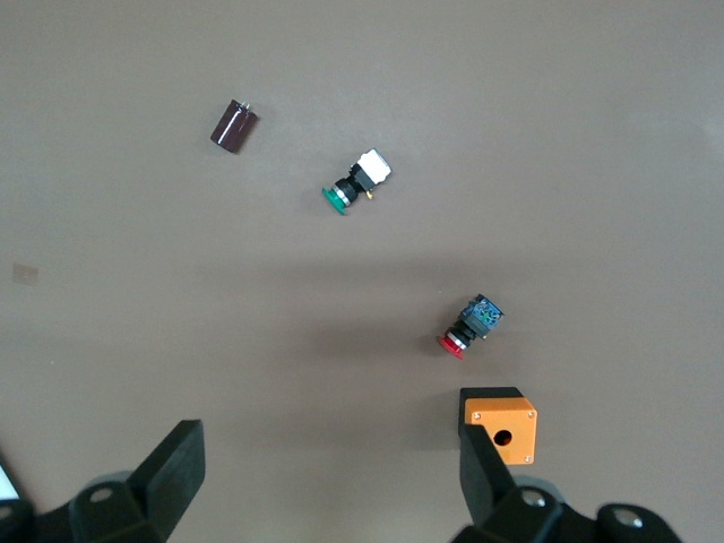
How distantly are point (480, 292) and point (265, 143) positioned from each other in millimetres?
317

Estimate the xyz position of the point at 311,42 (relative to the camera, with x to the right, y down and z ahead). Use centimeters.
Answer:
(-6.0, -26.1, 49.2)

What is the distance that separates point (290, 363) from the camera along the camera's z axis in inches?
22.15

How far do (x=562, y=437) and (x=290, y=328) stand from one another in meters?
0.40

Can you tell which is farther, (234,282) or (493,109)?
(234,282)

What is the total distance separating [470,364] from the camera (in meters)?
0.57

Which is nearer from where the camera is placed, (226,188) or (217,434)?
(226,188)

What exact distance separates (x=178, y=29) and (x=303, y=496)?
604 millimetres

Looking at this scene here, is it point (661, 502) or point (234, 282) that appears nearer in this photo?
point (234, 282)

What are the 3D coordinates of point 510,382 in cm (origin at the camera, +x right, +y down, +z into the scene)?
(19.1, 14.4, 57.3)

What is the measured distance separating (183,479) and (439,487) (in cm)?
54.3

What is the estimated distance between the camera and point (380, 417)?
1.900 feet

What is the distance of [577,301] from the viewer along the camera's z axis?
0.55 meters

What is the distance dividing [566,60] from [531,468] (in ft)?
1.72

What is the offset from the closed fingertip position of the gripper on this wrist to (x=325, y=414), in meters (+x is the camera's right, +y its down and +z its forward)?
(-0.041, 0.127, 0.413)

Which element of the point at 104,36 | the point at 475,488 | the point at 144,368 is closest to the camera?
the point at 475,488

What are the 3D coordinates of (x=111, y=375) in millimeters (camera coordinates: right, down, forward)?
(-328, 132, 562)

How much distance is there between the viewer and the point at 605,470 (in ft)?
1.97

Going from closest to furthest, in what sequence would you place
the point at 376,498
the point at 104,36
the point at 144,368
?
1. the point at 104,36
2. the point at 144,368
3. the point at 376,498

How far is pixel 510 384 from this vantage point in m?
0.57

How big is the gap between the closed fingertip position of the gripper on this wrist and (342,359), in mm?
403

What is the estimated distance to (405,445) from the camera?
1.926ft

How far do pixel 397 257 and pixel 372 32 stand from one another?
0.849 feet

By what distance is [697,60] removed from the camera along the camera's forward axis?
502mm

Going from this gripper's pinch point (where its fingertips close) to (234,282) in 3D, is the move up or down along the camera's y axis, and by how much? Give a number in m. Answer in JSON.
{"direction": "up", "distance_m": 0.049}

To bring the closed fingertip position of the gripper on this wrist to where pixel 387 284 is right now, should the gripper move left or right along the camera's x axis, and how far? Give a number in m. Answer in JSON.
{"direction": "right", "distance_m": 0.039}

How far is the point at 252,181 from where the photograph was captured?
519mm
